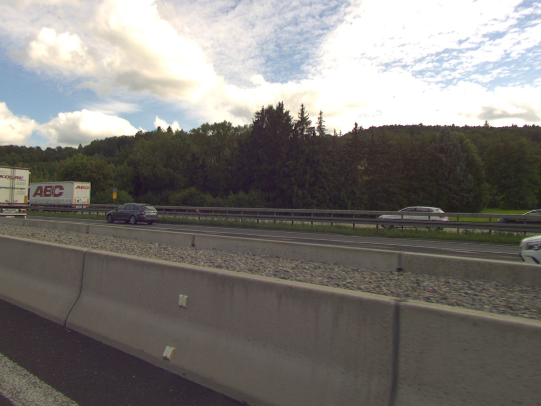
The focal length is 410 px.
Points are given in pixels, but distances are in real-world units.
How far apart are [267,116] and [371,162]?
20891 millimetres

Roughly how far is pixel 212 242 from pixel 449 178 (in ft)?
242

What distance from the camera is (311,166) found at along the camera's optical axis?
229ft

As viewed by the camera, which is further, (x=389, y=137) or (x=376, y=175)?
(x=389, y=137)

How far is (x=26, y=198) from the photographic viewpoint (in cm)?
2741

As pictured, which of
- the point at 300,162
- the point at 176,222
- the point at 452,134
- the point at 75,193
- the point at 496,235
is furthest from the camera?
the point at 452,134

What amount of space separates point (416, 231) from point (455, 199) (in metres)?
60.4

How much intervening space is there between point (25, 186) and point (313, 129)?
5059 cm

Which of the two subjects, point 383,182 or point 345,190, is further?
point 383,182

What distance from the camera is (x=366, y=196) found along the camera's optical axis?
74796mm

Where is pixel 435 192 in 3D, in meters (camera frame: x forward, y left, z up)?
(76.65, -29.35, 1.90)

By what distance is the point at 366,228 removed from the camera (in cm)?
2467

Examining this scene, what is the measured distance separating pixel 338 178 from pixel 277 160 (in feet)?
37.0

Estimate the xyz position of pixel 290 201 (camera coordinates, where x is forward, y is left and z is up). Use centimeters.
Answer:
(6901, -330, 21)

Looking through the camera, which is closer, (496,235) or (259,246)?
(259,246)

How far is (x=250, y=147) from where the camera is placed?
7621cm

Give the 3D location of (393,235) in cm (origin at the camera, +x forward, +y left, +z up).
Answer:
(2185, -625, -162)

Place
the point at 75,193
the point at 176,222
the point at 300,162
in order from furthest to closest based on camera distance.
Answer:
the point at 300,162 > the point at 75,193 > the point at 176,222

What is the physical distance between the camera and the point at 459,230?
21.0 m

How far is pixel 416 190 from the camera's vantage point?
76.5 m

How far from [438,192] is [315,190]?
81.0 feet

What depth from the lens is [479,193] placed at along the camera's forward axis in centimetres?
7910

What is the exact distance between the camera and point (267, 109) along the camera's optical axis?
3089 inches
